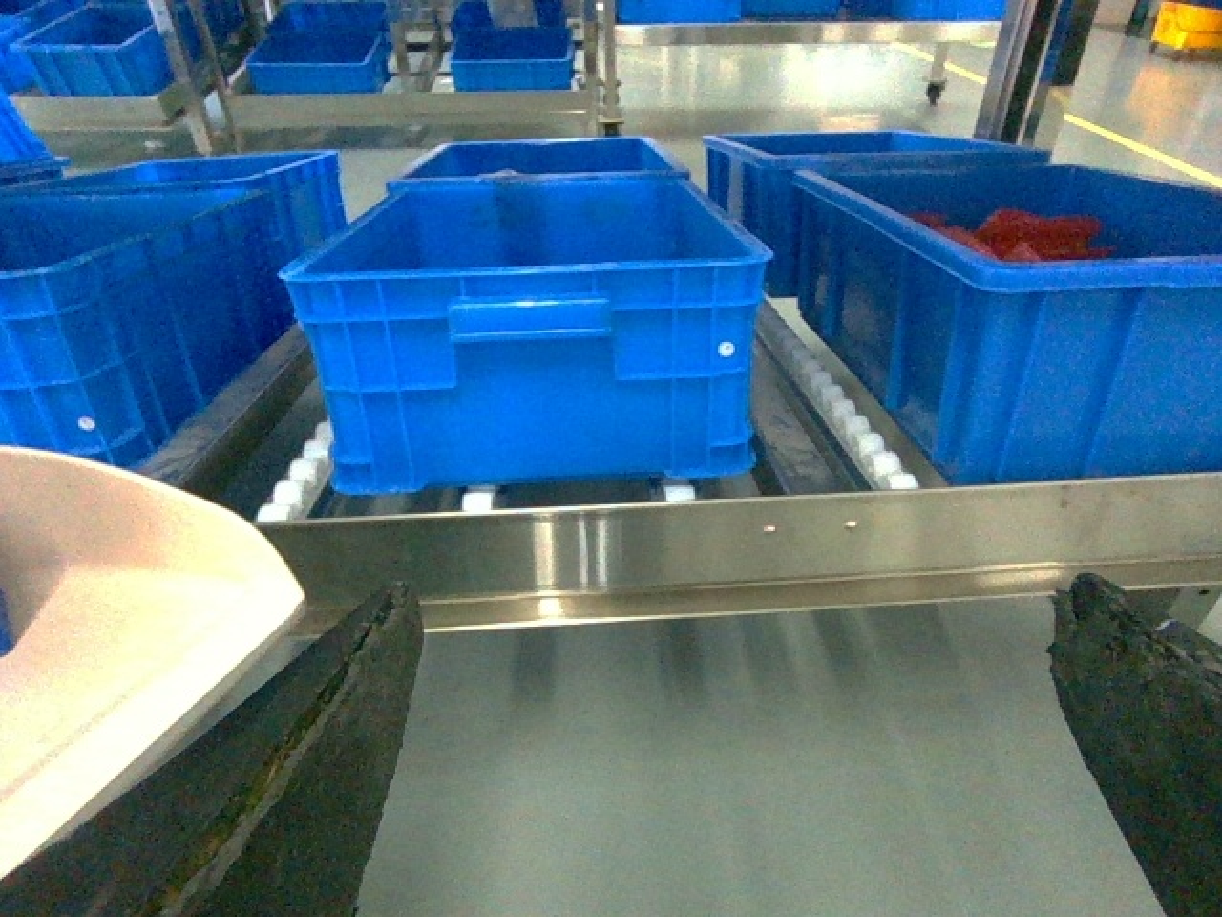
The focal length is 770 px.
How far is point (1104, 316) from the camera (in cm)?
49.8
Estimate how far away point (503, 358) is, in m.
0.534
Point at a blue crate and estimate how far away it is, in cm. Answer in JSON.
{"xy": [510, 329], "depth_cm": 50.9}
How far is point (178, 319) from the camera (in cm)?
68.2
